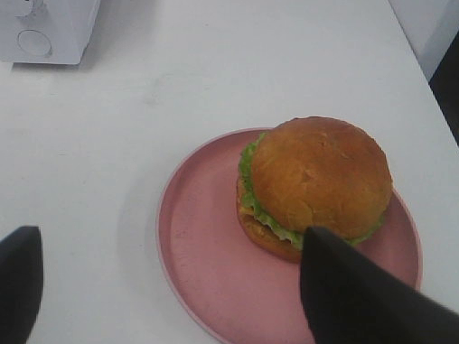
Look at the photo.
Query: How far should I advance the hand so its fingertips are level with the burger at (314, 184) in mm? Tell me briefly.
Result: Roughly 184 mm ahead of the tips.
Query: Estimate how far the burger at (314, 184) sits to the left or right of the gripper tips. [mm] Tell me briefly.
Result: Probably 104 mm to the right.
